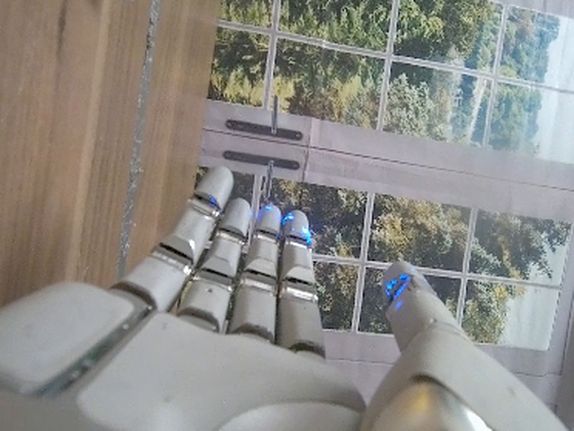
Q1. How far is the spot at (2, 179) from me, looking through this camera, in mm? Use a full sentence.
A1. The spot at (2, 179) lies at roughly 164 mm from the camera.

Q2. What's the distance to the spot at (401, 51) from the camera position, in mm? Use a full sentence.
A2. The image puts the spot at (401, 51) at a depth of 607 mm.

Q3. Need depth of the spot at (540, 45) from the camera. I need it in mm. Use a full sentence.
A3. From the viewpoint of this photo, the spot at (540, 45) is 620 mm away.

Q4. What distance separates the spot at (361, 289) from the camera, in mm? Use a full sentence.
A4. The spot at (361, 289) is at a depth of 596 mm.

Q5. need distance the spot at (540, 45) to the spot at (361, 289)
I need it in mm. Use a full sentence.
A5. A straight line from the spot at (540, 45) to the spot at (361, 289) would be 512 mm long.

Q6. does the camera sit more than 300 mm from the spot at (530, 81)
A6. Yes.

